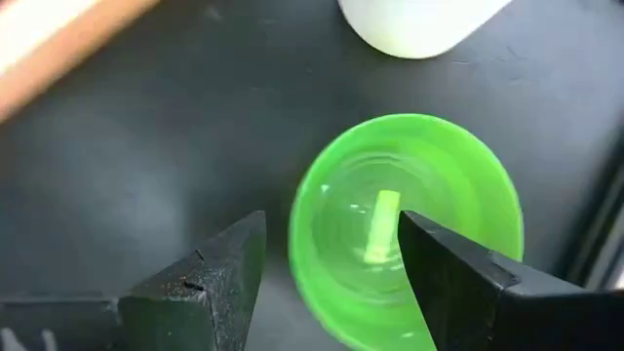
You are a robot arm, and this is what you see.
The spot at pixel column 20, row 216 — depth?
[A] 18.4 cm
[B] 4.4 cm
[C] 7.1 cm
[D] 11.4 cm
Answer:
A
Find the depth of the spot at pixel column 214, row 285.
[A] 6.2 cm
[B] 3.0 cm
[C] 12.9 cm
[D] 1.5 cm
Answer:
A
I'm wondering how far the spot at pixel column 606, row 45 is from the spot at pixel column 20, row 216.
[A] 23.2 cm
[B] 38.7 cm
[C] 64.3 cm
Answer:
B
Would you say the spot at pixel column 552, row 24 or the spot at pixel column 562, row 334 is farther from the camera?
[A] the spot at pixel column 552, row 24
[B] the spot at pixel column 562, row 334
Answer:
A
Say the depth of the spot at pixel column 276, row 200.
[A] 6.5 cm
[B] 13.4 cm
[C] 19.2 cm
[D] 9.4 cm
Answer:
C
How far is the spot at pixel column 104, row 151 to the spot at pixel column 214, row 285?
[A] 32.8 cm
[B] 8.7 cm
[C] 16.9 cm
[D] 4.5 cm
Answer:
C
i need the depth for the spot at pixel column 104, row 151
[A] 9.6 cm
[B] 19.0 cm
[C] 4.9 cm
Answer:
B
